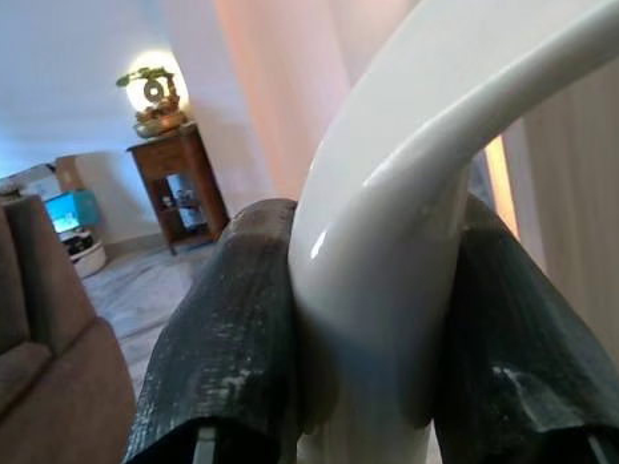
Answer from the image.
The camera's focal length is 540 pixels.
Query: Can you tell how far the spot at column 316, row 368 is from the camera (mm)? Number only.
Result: 69
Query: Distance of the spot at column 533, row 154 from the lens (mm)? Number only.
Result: 996
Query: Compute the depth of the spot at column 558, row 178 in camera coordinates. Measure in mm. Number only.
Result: 1004
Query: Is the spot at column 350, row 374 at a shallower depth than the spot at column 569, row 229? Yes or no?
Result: Yes
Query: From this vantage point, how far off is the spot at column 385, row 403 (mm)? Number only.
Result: 71
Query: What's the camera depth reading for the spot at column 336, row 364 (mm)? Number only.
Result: 67
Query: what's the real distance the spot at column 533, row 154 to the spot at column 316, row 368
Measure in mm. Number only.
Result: 1022
